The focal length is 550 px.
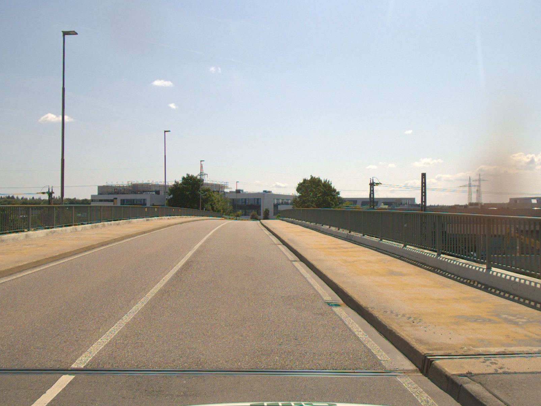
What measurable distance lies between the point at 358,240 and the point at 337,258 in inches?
234

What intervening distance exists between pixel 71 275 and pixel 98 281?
3.35 feet

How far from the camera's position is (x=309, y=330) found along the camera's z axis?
6.66m

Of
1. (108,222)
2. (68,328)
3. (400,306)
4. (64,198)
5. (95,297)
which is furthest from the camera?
(108,222)

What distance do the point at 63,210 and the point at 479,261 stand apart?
17875 mm

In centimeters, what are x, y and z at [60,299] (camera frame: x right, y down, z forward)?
(-328, 144, 847)

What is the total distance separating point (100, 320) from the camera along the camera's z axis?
6958 mm

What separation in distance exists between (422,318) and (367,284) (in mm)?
2861

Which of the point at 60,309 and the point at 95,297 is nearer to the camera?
the point at 60,309

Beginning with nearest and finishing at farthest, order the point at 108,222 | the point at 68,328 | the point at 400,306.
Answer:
1. the point at 68,328
2. the point at 400,306
3. the point at 108,222

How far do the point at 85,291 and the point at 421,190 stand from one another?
4923 centimetres

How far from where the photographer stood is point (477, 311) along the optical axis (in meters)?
7.12

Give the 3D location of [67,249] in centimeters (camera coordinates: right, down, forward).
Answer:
(-559, 123, 1500)

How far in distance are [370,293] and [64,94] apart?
19.5m

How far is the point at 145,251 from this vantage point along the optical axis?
1631cm

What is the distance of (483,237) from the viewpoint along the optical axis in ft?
33.0

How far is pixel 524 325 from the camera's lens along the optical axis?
628 centimetres

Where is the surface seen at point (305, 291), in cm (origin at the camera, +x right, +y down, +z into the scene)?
(62, 149, 964)

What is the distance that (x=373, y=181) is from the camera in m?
71.9

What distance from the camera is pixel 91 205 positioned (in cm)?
2734

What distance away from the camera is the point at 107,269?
12.2m

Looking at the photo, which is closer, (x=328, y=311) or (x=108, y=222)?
(x=328, y=311)

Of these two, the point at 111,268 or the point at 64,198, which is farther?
the point at 64,198
